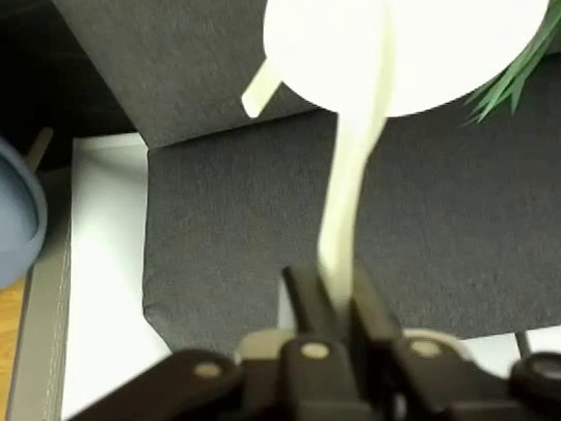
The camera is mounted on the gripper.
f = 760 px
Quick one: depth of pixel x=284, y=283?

Around 16.5 centimeters

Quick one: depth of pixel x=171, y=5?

Around 118.6 centimeters

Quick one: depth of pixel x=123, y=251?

Around 182.3 centimeters

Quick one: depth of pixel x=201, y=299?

Around 132.6 centimeters

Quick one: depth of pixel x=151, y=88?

Around 134.2 centimeters

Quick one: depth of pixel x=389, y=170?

Around 128.9 centimeters

